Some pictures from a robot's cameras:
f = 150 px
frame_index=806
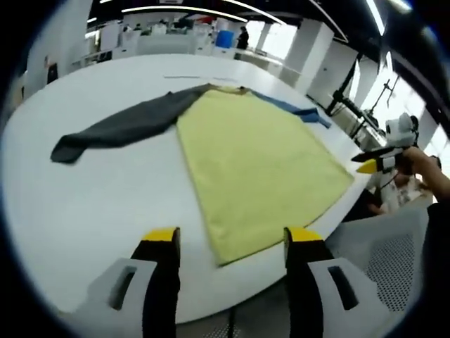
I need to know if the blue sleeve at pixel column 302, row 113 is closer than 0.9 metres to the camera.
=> Yes.
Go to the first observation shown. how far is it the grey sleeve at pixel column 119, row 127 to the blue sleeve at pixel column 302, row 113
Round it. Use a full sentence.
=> The grey sleeve at pixel column 119, row 127 and the blue sleeve at pixel column 302, row 113 are 0.54 metres apart.
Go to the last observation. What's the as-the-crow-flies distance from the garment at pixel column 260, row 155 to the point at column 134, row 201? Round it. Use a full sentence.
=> The direct distance between the garment at pixel column 260, row 155 and the point at column 134, row 201 works out to 0.20 metres.
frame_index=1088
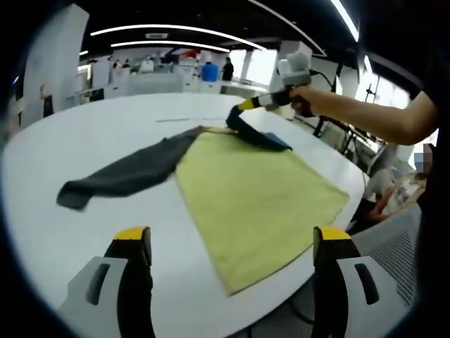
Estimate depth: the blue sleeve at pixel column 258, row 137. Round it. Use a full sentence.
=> The range from the camera to the blue sleeve at pixel column 258, row 137 is 0.42 metres.
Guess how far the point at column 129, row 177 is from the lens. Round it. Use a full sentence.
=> In this image, the depth of the point at column 129, row 177 is roughly 0.22 metres.
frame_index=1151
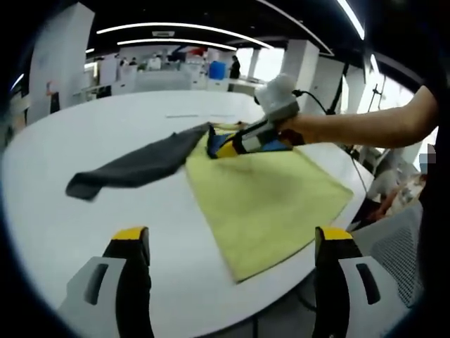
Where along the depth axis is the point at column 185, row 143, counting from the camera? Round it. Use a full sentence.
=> Looking through the camera, the point at column 185, row 143 is about 0.34 metres away.
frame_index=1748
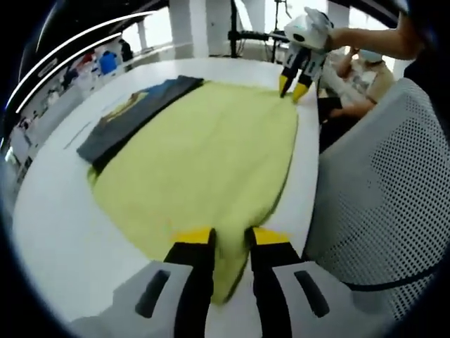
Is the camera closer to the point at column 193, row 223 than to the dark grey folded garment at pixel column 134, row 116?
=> Yes.
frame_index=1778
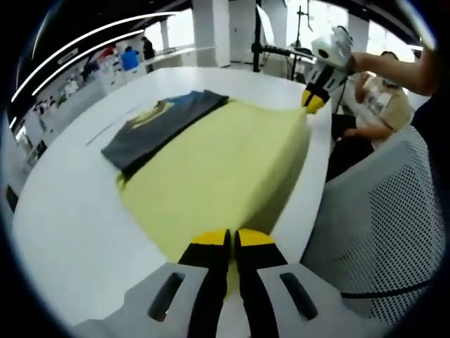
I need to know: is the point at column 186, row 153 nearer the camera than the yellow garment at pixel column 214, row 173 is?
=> No.
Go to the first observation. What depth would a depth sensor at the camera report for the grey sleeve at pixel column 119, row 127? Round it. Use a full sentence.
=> The camera is separated from the grey sleeve at pixel column 119, row 127 by 0.20 metres.
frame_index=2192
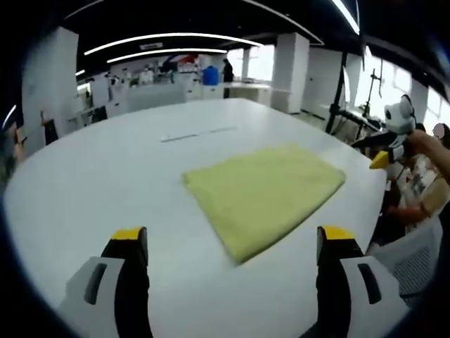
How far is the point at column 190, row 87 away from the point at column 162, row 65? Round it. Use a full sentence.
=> The vector from the point at column 190, row 87 to the point at column 162, row 65 has a length of 3.98 metres.
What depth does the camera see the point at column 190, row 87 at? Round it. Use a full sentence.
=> From the look of it, the point at column 190, row 87 is 2.07 metres from the camera.
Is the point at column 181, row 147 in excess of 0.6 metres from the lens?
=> No.
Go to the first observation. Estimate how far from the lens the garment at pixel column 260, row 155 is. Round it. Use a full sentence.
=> Measured from the camera, the garment at pixel column 260, row 155 is 0.25 metres away.
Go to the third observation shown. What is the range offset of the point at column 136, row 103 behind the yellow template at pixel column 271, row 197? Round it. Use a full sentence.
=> The depth of the point at column 136, row 103 exceeds that of the yellow template at pixel column 271, row 197 by 0.35 metres.
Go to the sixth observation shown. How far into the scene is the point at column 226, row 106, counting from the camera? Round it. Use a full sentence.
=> The point at column 226, row 106 appears at a camera distance of 0.87 metres.
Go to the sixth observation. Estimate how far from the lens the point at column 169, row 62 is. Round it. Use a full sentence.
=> The depth of the point at column 169, row 62 is 4.35 metres.
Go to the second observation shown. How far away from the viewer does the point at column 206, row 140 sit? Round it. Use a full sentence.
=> The estimated depth of the point at column 206, row 140 from the camera is 0.39 metres.
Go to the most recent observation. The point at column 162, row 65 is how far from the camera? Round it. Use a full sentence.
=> The camera sees the point at column 162, row 65 at a depth of 4.33 metres.
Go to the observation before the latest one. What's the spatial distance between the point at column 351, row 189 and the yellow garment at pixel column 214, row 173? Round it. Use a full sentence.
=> The straight-line distance between the point at column 351, row 189 and the yellow garment at pixel column 214, row 173 is 0.20 metres.
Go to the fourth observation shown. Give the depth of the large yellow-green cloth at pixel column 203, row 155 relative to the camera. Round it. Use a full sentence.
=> The depth of the large yellow-green cloth at pixel column 203, row 155 is 0.18 metres.
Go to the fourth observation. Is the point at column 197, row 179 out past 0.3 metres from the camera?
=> No.
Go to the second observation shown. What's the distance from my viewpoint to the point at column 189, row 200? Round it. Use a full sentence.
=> The z-distance from the camera to the point at column 189, row 200 is 0.23 metres.
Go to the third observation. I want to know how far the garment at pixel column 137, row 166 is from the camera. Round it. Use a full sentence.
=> The distance from the camera to the garment at pixel column 137, row 166 is 0.25 metres.
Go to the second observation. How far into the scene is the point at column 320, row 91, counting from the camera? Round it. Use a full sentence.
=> The estimated depth of the point at column 320, row 91 from the camera is 0.23 metres.
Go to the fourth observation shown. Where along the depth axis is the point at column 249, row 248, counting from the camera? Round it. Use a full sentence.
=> In camera coordinates, the point at column 249, row 248 has a depth of 0.11 metres.
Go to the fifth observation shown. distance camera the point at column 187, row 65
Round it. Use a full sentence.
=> The point at column 187, row 65 lies at roughly 2.43 metres from the camera.
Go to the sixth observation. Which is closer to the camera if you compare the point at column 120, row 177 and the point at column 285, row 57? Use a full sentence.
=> Comparing the point at column 120, row 177 and the point at column 285, row 57, the smaller distance from the camera belongs to the point at column 120, row 177.
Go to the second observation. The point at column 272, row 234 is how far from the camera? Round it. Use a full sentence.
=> The point at column 272, row 234 has a depth from the camera of 0.20 metres.
